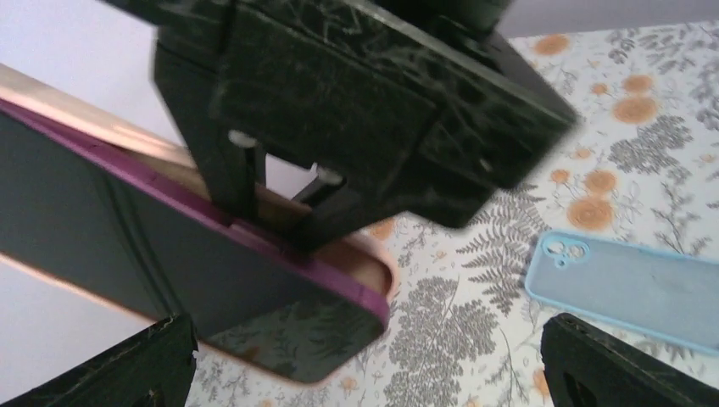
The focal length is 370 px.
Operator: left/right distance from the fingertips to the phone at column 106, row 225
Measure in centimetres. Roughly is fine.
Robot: 8 left
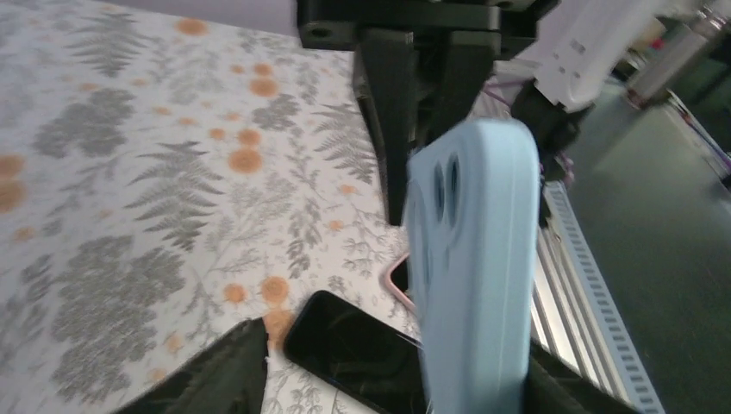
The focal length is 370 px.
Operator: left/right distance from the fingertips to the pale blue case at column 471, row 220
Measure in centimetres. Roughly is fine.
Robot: 2 right
